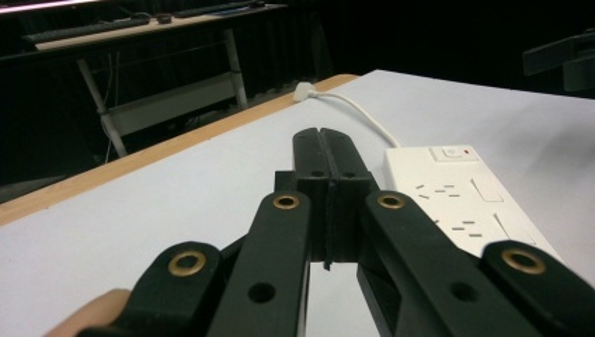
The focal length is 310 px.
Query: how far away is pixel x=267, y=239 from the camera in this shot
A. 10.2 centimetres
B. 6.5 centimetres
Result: B. 6.5 centimetres
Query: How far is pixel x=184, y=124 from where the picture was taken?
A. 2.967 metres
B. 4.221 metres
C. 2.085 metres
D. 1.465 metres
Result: C. 2.085 metres
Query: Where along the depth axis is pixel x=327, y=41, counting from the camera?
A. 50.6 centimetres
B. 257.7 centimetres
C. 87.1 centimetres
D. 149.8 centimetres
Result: D. 149.8 centimetres
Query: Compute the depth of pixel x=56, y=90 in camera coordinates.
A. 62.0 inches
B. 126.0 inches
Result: A. 62.0 inches
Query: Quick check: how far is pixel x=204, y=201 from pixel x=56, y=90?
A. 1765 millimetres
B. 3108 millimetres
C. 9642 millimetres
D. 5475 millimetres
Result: A. 1765 millimetres
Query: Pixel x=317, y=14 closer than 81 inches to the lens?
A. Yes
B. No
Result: A. Yes
